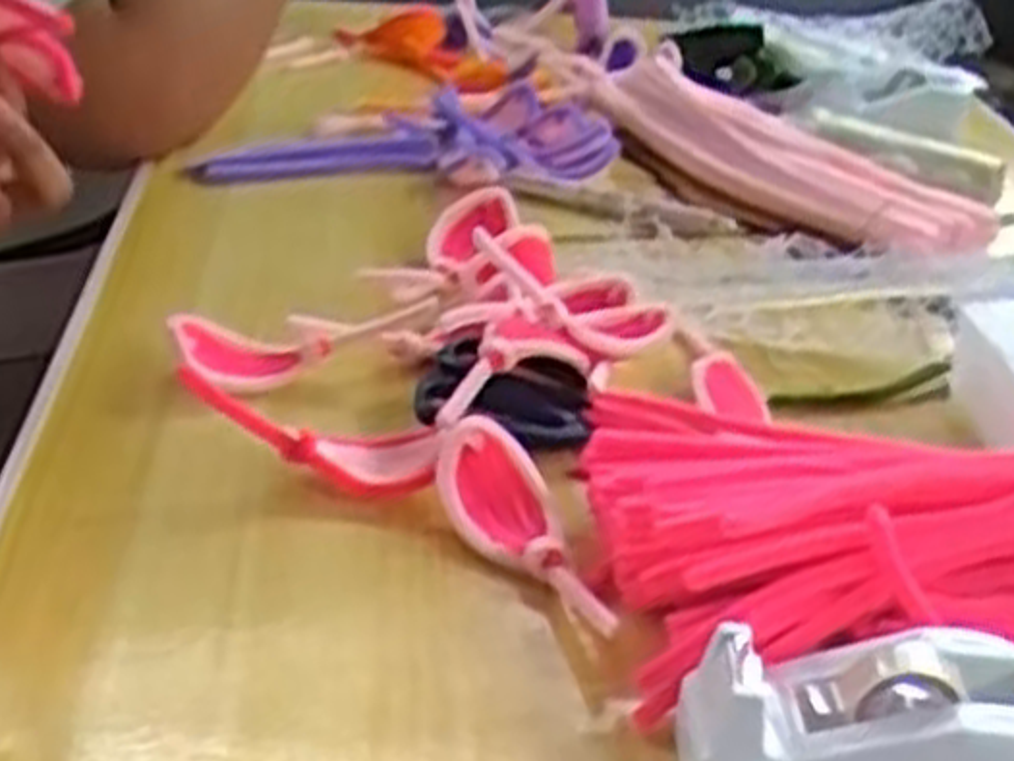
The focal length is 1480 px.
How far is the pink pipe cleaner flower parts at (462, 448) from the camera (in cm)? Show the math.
Edge pixels: (173, 316), (614, 632)
Real size ~ 23.7 cm
Size in the image = sqrt((614 - 173)**2 + (632 - 316)**2) = 543 px
Depth = focal length * real size / size in the image = 1480 * 23.7 / 543 = 64.6 cm
